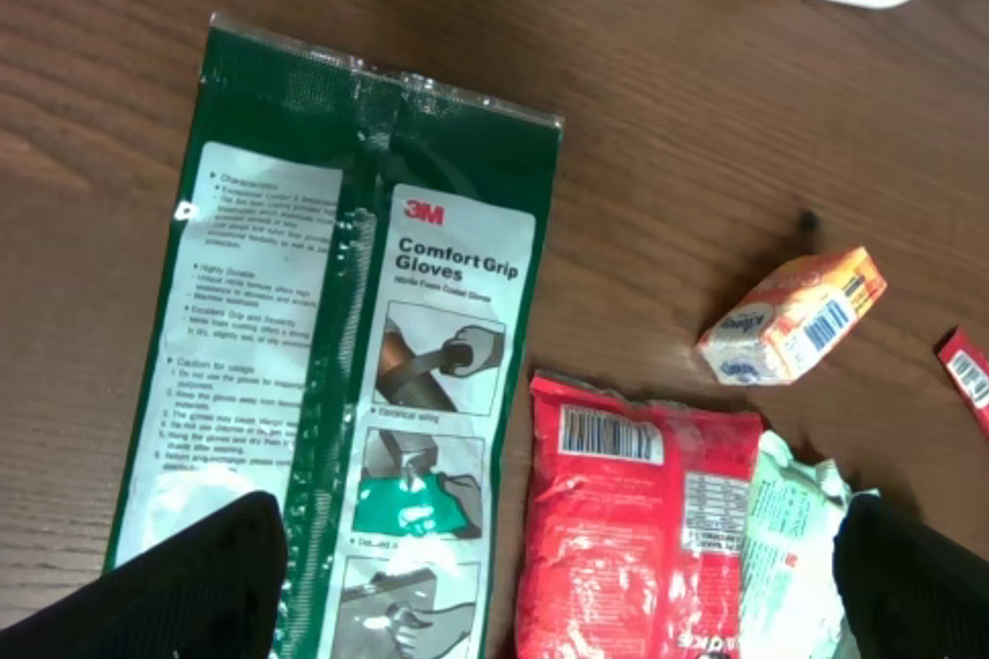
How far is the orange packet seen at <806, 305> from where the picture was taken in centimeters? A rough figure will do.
Roughly 28 cm.
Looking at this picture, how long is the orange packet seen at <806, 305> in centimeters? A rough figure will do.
Roughly 9 cm.
